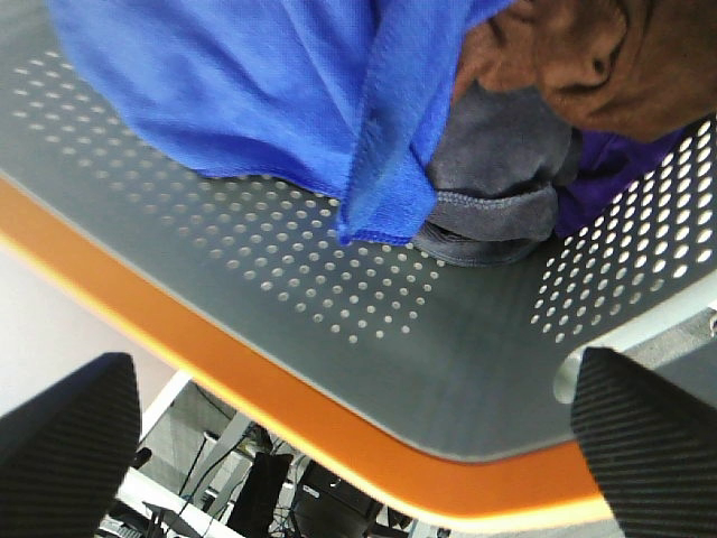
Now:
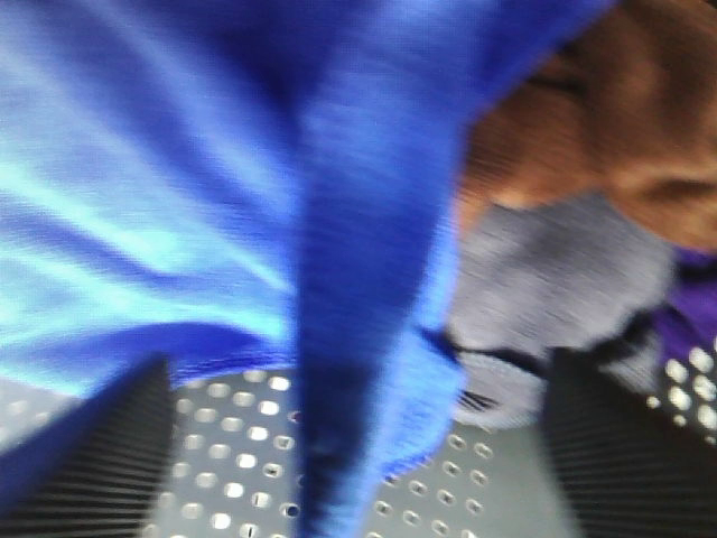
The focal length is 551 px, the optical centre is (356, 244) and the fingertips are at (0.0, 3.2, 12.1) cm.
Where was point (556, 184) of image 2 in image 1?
[512, 76]
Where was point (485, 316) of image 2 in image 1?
[456, 164]
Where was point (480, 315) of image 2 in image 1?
[453, 163]
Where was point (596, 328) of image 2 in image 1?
[521, 174]
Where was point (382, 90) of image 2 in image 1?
out of view
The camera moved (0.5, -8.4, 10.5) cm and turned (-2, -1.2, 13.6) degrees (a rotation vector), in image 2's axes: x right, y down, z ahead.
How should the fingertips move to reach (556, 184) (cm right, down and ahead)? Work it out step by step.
Same point in image 1: (512, 76)
Lens distortion: small
Corrected for the turn = (512, 76) rotated by (2, 1.2, -13.6) degrees = (479, 20)
Disparity in y = 20 - 184 = -164 px
Pixels from centre = 20 - 244 = -224 px
Depth = (focal length * move down - pixels from centre * move ahead) / disparity = (551 * (-8.4) - (-224) * 10.5) / (-164) = (-4628.4 - (-2352)) / (-164) = -2276.4 / (-164) = 13.9 cm
Right of the camera = (x - centre x) * depth / focal length = (556 - 356) * 13.9 / 551 = 5.0 cm
Down from the camera = (y - centre y) * depth / focal length = (184 - 244) * 13.9 / 551 = -1.5 cm
Offset = (right, down, depth) - fingertips = (5.0, -1.5, 13.9) - (0.0, 3.2, 12.1) = (5.0, -4.7, 1.8) cm
Is that point where the fingertips would close? no
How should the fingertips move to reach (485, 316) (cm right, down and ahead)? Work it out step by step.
Same point in image 1: (456, 164)
Lens distortion: small
Corrected for the turn = (456, 164) rotated by (2, 1.2, -13.6) degrees = (444, 121)
Disparity in y = 121 - 316 = -195 px
Pixels from centre = 121 - 244 = -123 px
Depth = (focal length * move down - pixels from centre * move ahead) / disparity = (551 * (-8.4) - (-123) * 10.5) / (-195) = (-4628.4 - (-1291.5)) / (-195) = -3336.9 / (-195) = 17.1 cm
Right of the camera = (x - centre x) * depth / focal length = (485 - 356) * 17.1 / 551 = 4.0 cm
Down from the camera = (y - centre y) * depth / focal length = (316 - 244) * 17.1 / 551 = 2.2 cm
Offset = (right, down, depth) - fingertips = (4.0, 2.2, 17.1) - (0.0, 3.2, 12.1) = (4.0, -1.0, 5.0) cm
Is that point where the fingertips would close? no
